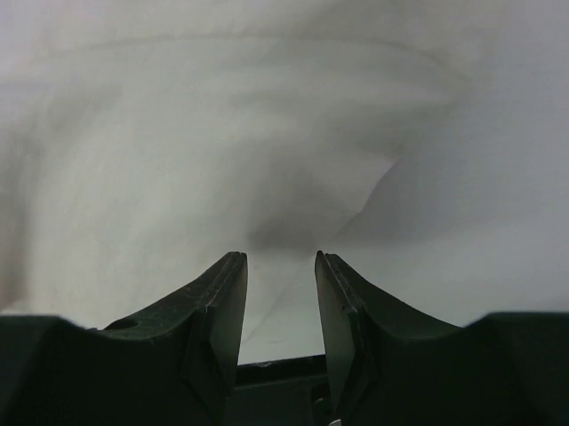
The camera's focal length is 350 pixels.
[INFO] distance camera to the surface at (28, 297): 7.0 inches
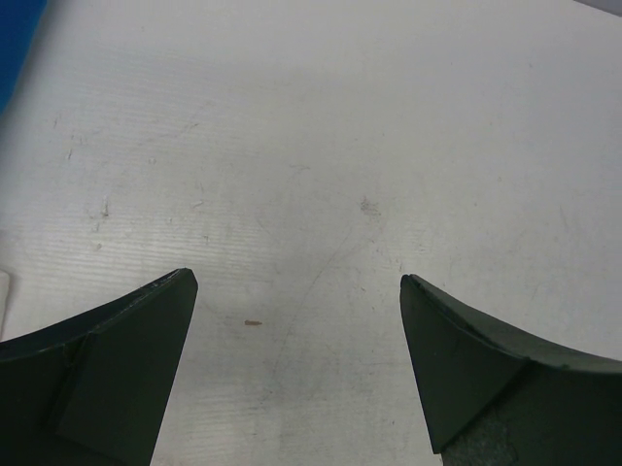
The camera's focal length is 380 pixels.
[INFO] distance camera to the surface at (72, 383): 2.9 inches
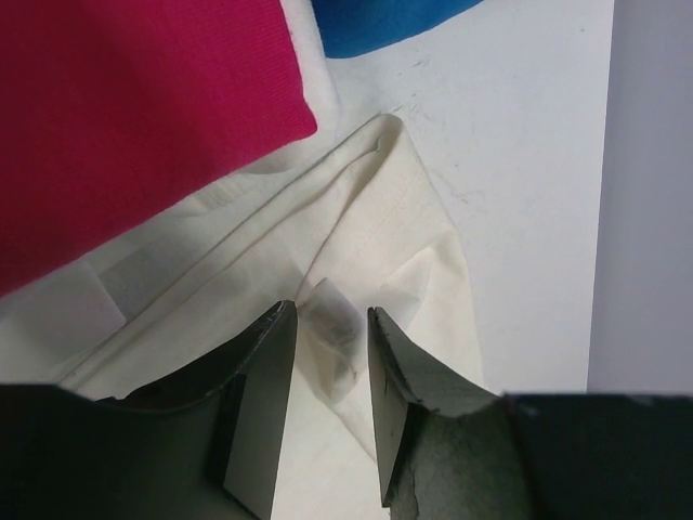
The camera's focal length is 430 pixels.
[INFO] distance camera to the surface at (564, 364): 20.8 inches
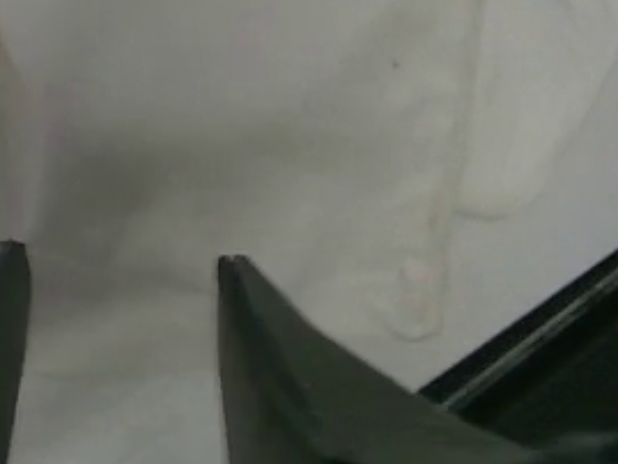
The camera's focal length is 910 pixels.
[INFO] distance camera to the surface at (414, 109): 8.7 inches
